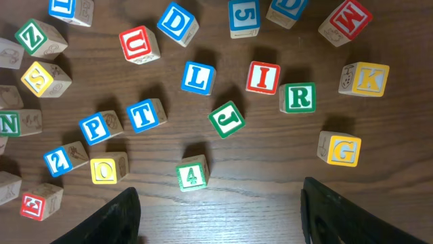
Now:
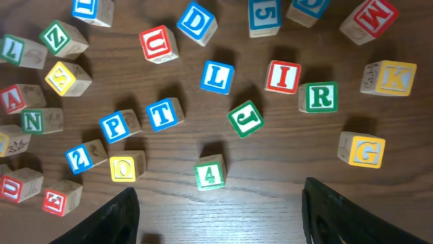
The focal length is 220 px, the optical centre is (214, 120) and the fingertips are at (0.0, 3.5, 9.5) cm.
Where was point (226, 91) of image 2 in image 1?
[207, 92]
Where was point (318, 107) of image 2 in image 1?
[297, 107]
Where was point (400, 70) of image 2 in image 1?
[374, 71]
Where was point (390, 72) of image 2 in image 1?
[365, 73]
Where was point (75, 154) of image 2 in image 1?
[54, 156]
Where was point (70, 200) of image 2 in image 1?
[49, 204]
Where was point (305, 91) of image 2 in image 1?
[284, 92]
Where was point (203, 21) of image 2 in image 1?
[184, 22]
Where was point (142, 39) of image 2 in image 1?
[122, 39]
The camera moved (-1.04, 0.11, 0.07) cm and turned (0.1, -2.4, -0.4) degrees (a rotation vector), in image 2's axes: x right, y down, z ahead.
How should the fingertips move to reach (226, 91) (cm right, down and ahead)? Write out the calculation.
In image 1: (207, 92)
Lens distortion: small
Without the rotation = (207, 92) rotated by (-0.1, 2.4, 0.4) degrees = (216, 92)
Parallax in x = 216 - 226 = -10 px
Pixels from centre = 216 - 214 = 2 px
Depth = (focal length * move right - pixels from centre * move ahead) / parallax = (220 * (-1.04) - 2 * 0.07) / (-10) = (-228.8 - 0.14) / (-10) = -228.94 / (-10) = 22.9 cm
Right of the camera = (x - centre x) * depth / focal length = (226 - 214) * 22.9 / 220 = 1.2 cm
Down from the camera = (y - centre y) * depth / focal length = (91 - 120) * 22.9 / 220 = -3.0 cm
Offset = (right, down, depth) - fingertips = (1.2, -3.0, 22.9) - (0.0, 3.5, 9.5) = (1.2, -6.5, 13.4) cm
Would closing now pinch that exact spot? no
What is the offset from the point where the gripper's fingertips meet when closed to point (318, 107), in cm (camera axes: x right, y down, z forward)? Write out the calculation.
In image 1: (297, 107)
Lens distortion: small, but the shift is too small to rely on once the turn is undone
Depth by eye ~ 21.8 cm
Right of the camera = (x - centre x) * depth / focal length = (318 - 214) * 21.8 / 220 = 10.3 cm
Down from the camera = (y - centre y) * depth / focal length = (107 - 120) * 21.8 / 220 = -1.3 cm
Offset = (right, down, depth) - fingertips = (10.3, -1.3, 21.8) - (0.0, 3.5, 9.5) = (10.3, -4.8, 12.3) cm
Would closing now pinch that exact spot? no
